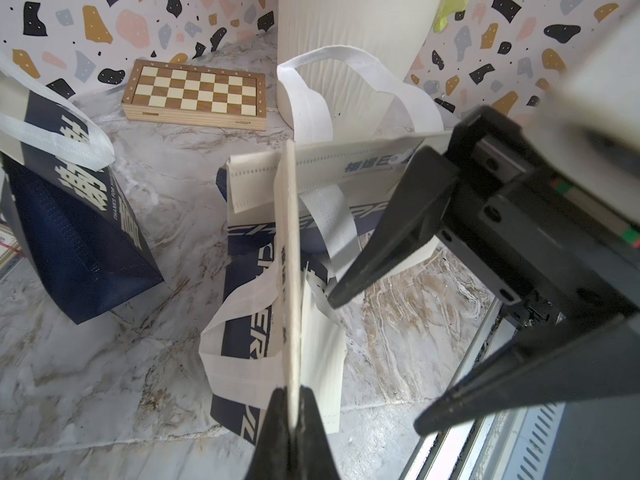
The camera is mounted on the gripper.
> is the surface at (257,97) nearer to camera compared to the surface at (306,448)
nope
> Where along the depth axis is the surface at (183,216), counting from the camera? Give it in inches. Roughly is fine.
15 inches from the camera.
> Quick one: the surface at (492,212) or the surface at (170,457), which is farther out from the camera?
I'd go with the surface at (170,457).
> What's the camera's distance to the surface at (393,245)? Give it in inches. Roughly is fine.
5 inches.
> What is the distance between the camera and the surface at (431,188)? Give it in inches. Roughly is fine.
The depth is 5 inches.
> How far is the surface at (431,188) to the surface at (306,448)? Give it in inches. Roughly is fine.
Just about 4 inches.
